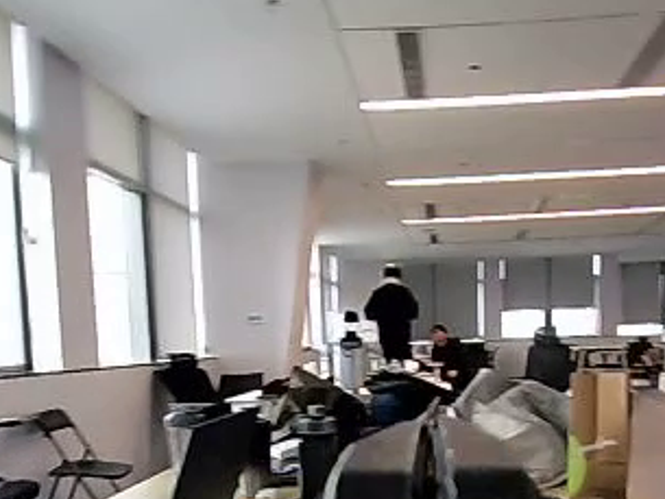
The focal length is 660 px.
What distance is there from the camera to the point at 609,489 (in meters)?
1.063

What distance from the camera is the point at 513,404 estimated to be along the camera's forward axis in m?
1.556

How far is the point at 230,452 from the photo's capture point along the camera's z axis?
3.538 ft

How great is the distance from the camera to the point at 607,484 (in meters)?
1.065

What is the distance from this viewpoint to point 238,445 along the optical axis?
1.123 m

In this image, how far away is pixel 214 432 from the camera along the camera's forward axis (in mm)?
989
